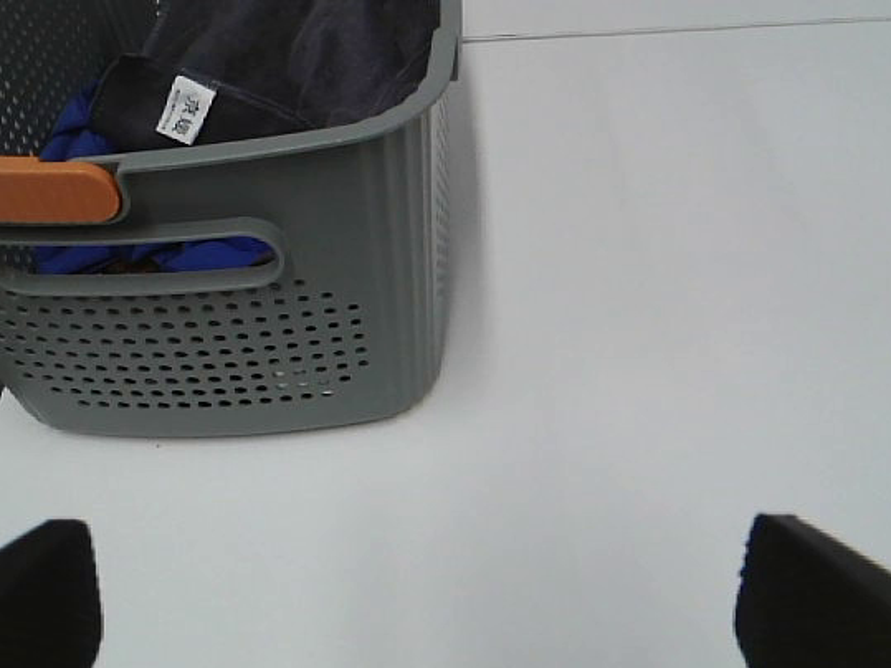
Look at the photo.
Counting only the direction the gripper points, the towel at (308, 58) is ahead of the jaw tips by 43.5 cm.
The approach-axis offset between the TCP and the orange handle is 19.3 cm.
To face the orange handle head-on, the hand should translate 14.4 cm to the left and 2.7 cm up.
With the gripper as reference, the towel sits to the left.
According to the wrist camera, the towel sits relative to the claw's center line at 6.7 cm up.
